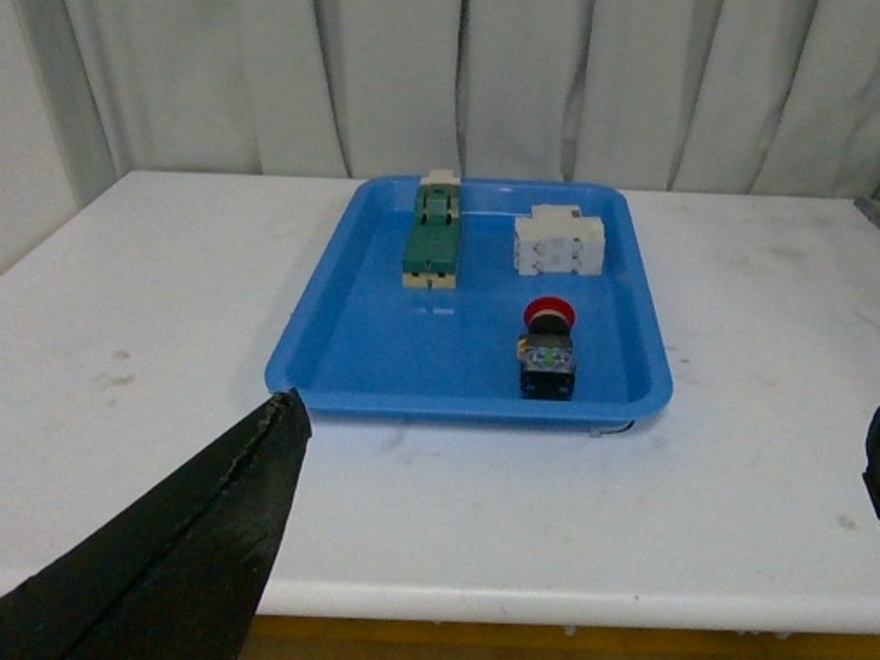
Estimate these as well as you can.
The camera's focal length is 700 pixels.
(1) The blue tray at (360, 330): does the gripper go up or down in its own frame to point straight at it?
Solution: Down.
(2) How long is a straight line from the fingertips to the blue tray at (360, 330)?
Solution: About 45.0 cm.
